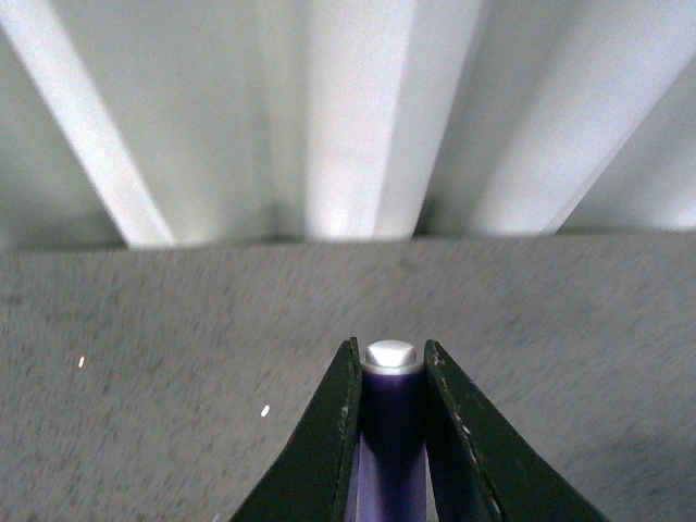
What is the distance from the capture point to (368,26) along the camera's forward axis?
0.646ft

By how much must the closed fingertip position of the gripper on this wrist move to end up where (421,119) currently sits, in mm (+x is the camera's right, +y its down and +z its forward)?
(33, -106, 144)

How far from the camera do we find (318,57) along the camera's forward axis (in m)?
0.227

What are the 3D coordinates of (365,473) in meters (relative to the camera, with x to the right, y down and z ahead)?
(0.004, 0.044, 0.092)

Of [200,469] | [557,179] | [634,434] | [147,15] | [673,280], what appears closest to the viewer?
[147,15]

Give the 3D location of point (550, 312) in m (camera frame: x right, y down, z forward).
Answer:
(0.151, 0.034, 0.322)

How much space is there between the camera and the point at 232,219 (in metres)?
0.350

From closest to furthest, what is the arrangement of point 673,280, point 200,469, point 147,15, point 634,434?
point 147,15, point 200,469, point 634,434, point 673,280

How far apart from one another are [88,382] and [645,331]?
38.6 cm

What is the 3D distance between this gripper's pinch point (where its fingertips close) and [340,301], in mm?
213

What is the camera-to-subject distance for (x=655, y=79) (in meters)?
0.238

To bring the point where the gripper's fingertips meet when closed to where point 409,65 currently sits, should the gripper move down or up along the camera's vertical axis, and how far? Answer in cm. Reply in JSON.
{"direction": "up", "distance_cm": 11.9}

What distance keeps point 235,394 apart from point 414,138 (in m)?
0.191

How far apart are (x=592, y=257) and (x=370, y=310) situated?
0.644 ft

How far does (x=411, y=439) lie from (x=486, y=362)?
22.4 cm

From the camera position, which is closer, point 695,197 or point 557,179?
point 557,179

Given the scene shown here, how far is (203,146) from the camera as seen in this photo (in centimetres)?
28.0

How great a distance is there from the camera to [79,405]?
0.847 ft

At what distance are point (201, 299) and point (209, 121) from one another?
0.121 m

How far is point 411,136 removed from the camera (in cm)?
25.5

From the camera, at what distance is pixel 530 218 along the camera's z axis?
1.147 ft

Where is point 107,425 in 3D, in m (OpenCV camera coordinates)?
(-0.141, 0.093, 0.252)

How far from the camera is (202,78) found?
0.248 m

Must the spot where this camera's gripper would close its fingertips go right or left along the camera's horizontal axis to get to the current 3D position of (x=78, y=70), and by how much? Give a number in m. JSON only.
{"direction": "left", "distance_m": 0.129}

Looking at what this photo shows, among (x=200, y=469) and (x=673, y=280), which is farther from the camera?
(x=673, y=280)

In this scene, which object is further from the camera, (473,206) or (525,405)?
(473,206)

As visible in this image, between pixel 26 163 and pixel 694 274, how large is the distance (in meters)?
0.524
